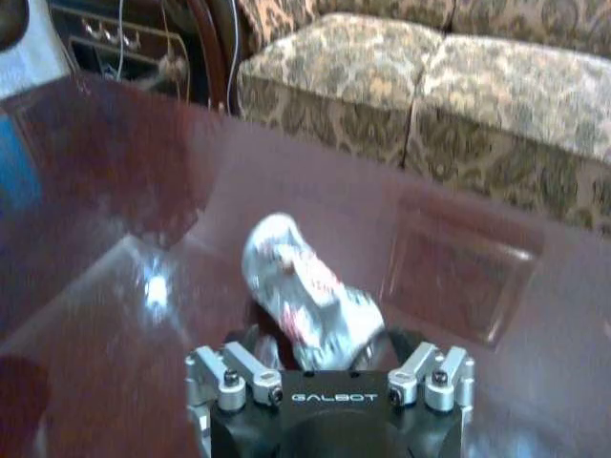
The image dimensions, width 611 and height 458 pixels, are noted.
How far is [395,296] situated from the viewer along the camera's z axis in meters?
0.299

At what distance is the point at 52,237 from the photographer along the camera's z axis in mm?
334

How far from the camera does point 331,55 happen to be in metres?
0.899

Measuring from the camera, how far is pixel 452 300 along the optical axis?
11.64 inches

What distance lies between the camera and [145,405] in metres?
0.227

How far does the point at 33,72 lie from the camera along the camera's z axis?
73.71 inches

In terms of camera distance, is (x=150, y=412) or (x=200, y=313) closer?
(x=150, y=412)

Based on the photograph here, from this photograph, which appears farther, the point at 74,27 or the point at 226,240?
the point at 74,27

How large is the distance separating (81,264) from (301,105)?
674mm

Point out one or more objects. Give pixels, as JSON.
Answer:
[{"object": "white crumpled scrap", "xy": [305, 306]}]

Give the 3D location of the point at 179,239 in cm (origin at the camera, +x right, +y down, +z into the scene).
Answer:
(-13.9, 0.5, 33.7)

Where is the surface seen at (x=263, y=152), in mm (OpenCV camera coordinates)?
(-68, -93, 469)

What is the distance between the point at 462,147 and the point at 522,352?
1.772ft

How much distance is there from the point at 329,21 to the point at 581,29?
0.810 meters

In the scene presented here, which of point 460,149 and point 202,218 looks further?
point 460,149

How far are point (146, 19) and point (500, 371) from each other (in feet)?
4.692

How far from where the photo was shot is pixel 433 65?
870mm

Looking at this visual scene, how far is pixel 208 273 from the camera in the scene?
309mm
